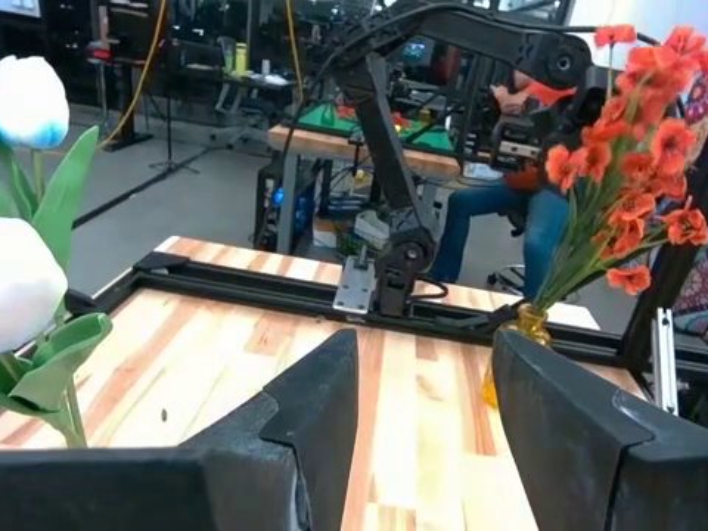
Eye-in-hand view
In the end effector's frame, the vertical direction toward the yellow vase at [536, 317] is down.
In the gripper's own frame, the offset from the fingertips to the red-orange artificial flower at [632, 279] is 22 cm to the right, 10 cm down and 31 cm forward.
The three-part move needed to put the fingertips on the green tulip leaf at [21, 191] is 20 cm to the left, 1 cm up and 15 cm forward.
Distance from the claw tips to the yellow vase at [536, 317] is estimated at 44 cm.
